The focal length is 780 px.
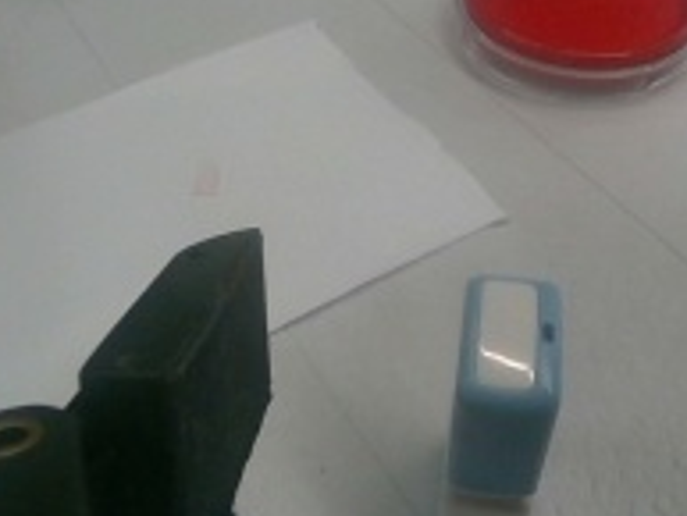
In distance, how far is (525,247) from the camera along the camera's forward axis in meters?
0.195

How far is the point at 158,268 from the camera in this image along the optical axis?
0.661 ft

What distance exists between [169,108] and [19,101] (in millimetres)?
48

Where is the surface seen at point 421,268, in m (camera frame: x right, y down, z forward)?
(0.020, 0.003, 0.194)

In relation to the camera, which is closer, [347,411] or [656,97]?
[347,411]

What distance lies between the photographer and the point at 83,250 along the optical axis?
20.8 cm

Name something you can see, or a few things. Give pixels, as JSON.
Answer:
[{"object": "shallow clear round dish", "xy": [581, 5]}]

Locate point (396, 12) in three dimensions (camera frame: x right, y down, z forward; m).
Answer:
(0.019, -0.084, 0.263)

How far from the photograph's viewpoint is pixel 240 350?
9.0 centimetres

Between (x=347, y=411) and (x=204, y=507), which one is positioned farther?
(x=347, y=411)

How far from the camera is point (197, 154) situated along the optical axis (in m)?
0.226

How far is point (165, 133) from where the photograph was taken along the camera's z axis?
9.18 inches

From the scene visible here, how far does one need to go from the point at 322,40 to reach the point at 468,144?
0.068 meters

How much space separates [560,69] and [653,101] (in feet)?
0.104

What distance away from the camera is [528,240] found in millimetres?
197

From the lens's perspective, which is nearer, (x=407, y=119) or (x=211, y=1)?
(x=407, y=119)

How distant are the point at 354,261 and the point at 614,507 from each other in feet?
0.277

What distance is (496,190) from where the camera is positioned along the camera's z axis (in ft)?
0.683
